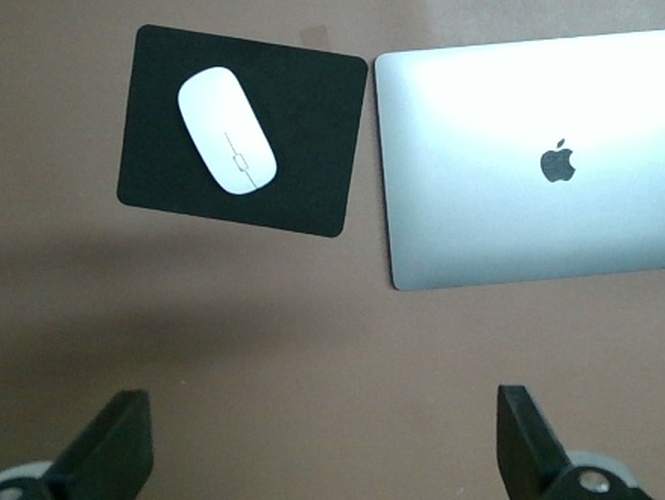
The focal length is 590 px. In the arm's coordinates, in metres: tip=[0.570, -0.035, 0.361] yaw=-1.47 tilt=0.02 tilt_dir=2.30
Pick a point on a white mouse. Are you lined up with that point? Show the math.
White mouse: at (230, 140)
Spot straight below the gripper: (360, 206)
Offset right in the image ≈ -0.109 m
Offset up in the image ≈ 0.061 m
Image right, in the arm's axes = (cos(yaw), sin(yaw)) = (cos(-1.47), sin(-1.47)) = (0.101, -0.995)
Image up, in the arm's axes = (-sin(yaw), cos(yaw)) = (0.995, 0.101)
Move = offset right × image right + offset up × image up = -0.109 × (0.101, -0.995) + 0.061 × (0.995, 0.101) = (0.050, 0.115) m
Target = tip + move = (0.570, -0.035) + (0.050, 0.115) = (0.620, 0.080) m
Distance to move = √(0.050² + 0.115²) = 0.125 m
Lined up (within 0.02 m)? 0.125 ≥ 0.02, so no
